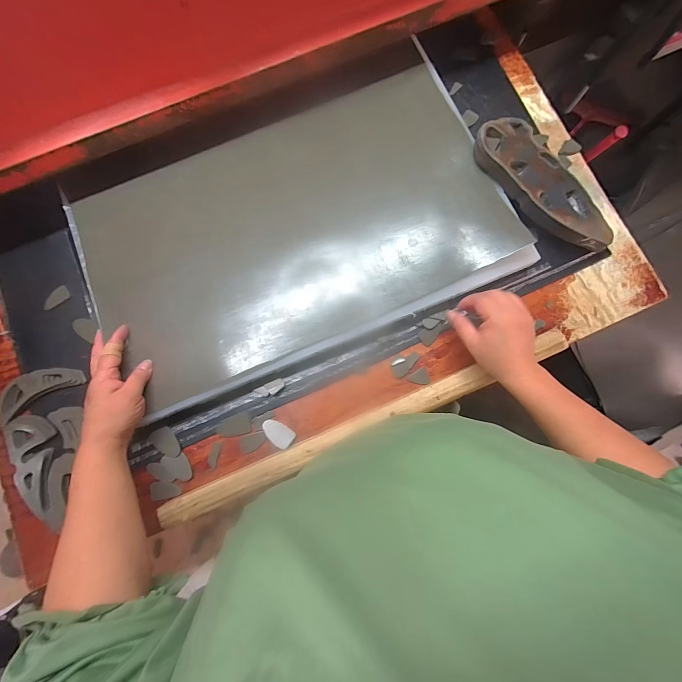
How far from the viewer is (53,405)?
438mm

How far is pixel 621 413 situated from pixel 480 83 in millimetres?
1274

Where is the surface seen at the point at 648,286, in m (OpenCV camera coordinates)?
(0.477, -0.085, 0.472)

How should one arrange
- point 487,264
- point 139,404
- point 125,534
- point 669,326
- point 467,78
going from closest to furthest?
point 125,534 → point 139,404 → point 487,264 → point 467,78 → point 669,326

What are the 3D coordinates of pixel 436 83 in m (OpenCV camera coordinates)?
(0.150, -0.405, 0.480)

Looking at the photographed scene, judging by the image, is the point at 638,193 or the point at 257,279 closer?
the point at 257,279

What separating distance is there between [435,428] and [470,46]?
656 mm

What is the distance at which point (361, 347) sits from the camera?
0.43 metres

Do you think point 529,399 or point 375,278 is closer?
point 529,399

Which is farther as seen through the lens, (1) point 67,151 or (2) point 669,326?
(2) point 669,326

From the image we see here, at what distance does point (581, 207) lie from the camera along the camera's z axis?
46.1cm

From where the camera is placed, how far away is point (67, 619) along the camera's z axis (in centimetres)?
25.5

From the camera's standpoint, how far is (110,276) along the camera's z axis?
421 millimetres

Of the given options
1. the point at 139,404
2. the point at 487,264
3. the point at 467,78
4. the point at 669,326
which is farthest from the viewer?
the point at 669,326

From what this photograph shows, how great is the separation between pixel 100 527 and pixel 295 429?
0.745ft

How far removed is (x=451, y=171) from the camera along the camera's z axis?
0.45m

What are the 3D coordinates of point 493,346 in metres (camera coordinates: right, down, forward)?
(0.182, 0.007, 0.363)

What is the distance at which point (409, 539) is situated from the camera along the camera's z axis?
0.18 metres

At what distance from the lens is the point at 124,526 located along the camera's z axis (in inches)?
12.79

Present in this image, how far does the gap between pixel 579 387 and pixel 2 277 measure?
61.21 inches

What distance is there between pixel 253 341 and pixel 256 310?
0.04 m

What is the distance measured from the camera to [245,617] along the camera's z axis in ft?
0.61

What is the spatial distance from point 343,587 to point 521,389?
0.29 metres
